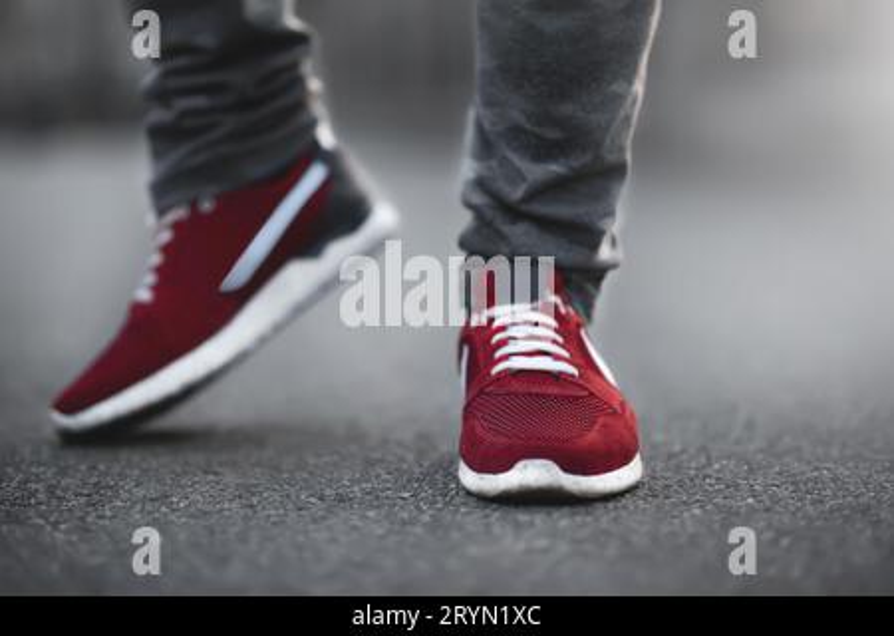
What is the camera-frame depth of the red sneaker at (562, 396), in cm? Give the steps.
Opposite edges: (557, 297), (557, 491)
True size across the view: about 12.5 cm
Size in pixels = 491 - 297 = 194 px
Focal length: about 2530 px
Distance from the camera = focal length * true size / size in pixels = 2530 * 12.5 / 194 = 163.0 cm
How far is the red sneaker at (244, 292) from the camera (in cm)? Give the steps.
Opposite edges: (51, 418), (353, 172)
True size across the view: about 28.3 cm
Size in pixels = sqrt((353 - 51)^2 + (418 - 172)^2) = 390 px
Distance from the camera = focal length * true size / size in pixels = 2530 * 28.3 / 390 = 183.6 cm
